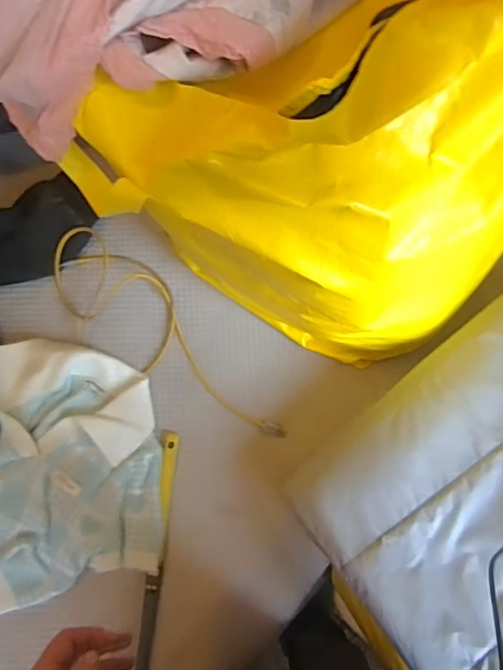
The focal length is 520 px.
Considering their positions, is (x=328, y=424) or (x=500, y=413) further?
(x=328, y=424)

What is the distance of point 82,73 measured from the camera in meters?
0.437

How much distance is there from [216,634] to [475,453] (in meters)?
0.466

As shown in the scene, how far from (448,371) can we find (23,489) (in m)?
0.660

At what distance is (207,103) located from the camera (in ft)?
1.352

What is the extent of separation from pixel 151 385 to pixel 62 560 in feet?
0.979

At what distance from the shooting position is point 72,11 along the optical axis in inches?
16.53

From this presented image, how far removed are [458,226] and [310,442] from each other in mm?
448

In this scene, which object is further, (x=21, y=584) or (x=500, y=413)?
(x=21, y=584)

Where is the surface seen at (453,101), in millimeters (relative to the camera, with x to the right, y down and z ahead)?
(168, -193, 434)

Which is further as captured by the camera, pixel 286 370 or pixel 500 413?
pixel 286 370

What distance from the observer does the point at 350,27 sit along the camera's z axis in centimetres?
46.9

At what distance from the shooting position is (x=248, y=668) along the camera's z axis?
2.455 ft

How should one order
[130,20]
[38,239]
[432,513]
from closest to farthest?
[130,20] → [432,513] → [38,239]

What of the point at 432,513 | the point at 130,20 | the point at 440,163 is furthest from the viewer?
the point at 432,513

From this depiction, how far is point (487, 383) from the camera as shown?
0.696m

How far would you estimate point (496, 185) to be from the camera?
1.525 feet

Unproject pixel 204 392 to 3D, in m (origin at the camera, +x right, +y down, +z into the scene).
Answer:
(-0.078, 0.095, 0.843)

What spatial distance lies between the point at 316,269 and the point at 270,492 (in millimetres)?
441

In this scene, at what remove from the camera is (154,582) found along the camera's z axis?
0.780 meters

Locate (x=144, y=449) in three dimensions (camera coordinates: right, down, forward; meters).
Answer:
(-0.171, 0.185, 0.821)

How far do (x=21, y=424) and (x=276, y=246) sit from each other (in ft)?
1.784

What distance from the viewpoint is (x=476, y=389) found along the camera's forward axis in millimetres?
699
